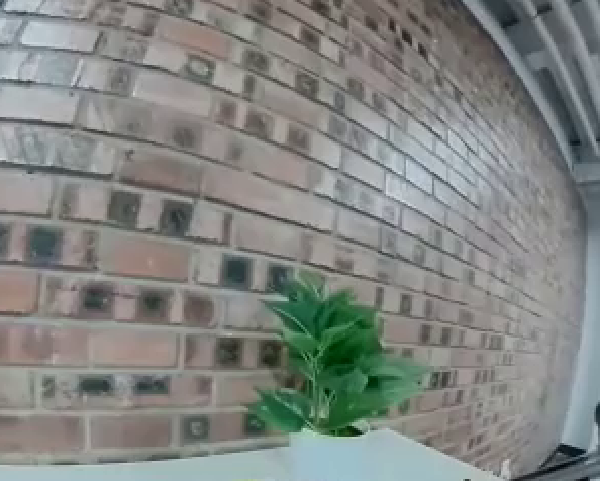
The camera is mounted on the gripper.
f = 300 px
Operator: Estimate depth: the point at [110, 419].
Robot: 11.9 in
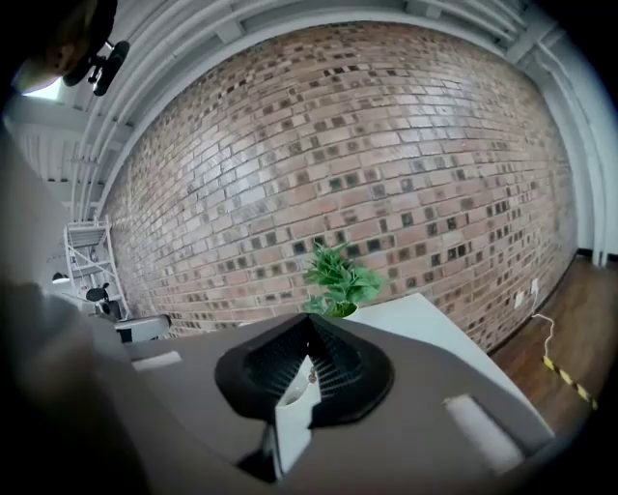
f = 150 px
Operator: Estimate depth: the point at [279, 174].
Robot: 20.2 in
